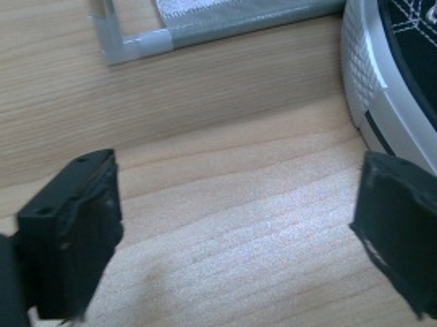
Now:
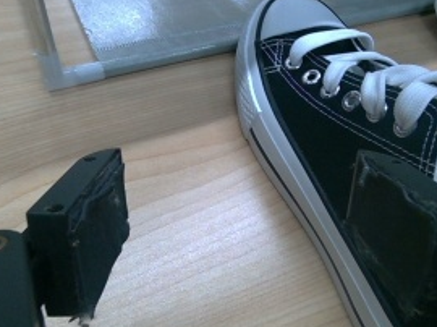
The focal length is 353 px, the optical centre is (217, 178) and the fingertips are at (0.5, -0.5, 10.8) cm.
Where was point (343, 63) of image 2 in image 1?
out of view
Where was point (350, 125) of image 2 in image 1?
out of view
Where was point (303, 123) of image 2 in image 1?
out of view
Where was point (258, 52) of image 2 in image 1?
[382, 4]
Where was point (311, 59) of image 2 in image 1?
out of view
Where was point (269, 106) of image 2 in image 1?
[401, 78]
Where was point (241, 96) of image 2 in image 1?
[354, 67]
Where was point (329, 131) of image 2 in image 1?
out of view
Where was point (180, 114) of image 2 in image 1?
[266, 93]
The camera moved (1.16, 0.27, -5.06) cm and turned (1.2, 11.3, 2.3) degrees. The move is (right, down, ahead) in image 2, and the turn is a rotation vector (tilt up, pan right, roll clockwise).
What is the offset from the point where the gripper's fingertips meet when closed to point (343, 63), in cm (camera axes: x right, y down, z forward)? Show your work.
In image 1: out of view, so can't triangulate
Estimated depth ≈ 18.4 cm
Right of the camera = (x − centre x) × depth ÷ focal length = (343 − 217) × 18.4 ÷ 353 = 6.6 cm
Down from the camera = (y − centre y) × depth ÷ focal length = (63 − 178) × 18.4 ÷ 353 = -6.0 cm
From the fingertips = (right, down, depth) − fingertips = (6.6, -6.0, 18.4) − (0.5, -0.5, 10.8) = (6.1, -5.5, 7.6) cm
Is that point where the fingertips would close? no
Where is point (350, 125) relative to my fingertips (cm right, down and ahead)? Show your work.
In image 1: out of view, so can't triangulate
Estimated depth ≈ 17.8 cm
Right of the camera = (x − centre x) × depth ÷ focal length = (350 − 217) × 17.8 ÷ 353 = 6.7 cm
Down from the camera = (y − centre y) × depth ÷ focal length = (125 − 178) × 17.8 ÷ 353 = -2.7 cm
From the fingertips = (right, down, depth) − fingertips = (6.7, -2.7, 17.8) − (0.5, -0.5, 10.8) = (6.2, -2.2, 7.0) cm
Is that point where the fingertips would close? no
